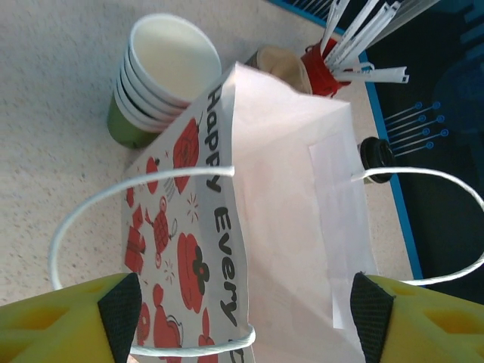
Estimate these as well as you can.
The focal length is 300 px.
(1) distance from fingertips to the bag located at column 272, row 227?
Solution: 21.7 cm
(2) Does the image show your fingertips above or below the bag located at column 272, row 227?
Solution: below
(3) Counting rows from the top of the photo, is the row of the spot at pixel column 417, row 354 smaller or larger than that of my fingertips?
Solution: larger
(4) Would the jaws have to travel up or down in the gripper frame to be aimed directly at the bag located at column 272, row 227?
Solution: down
